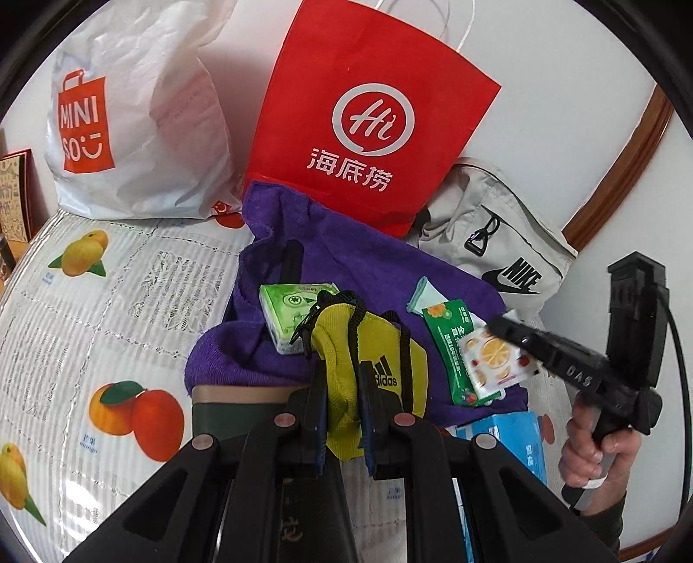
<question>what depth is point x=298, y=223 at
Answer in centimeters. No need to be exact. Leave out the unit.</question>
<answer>29</answer>
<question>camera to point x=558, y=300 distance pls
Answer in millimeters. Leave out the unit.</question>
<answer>543</answer>
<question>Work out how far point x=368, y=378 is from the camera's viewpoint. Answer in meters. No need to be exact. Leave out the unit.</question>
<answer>0.11</answer>
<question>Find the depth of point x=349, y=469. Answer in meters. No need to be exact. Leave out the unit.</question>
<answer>0.18</answer>
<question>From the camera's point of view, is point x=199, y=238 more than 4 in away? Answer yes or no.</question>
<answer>Yes.</answer>
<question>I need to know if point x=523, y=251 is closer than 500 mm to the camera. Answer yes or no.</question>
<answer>Yes.</answer>
